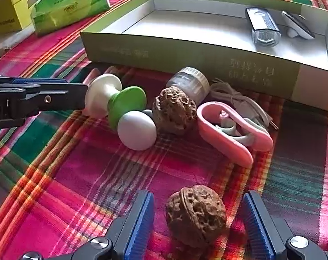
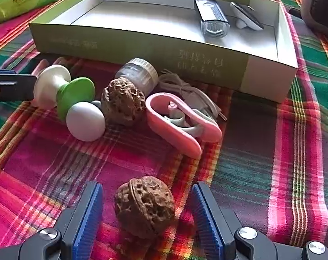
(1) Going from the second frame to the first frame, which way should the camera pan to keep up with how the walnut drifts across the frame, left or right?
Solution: right
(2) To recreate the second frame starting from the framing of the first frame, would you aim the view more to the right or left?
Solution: right
